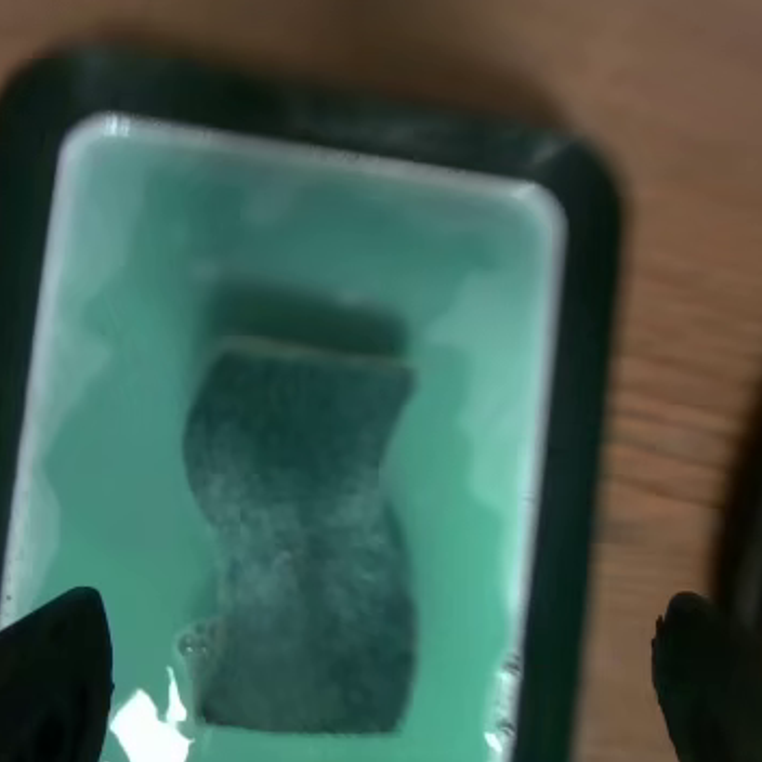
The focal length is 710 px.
Relative to the gripper, the rectangular teal dish located at (585,425) is on the right.
Along the gripper's pointing direction, the rectangular teal dish located at (585,425) lies ahead of the fingertips by 14.7 centimetres.
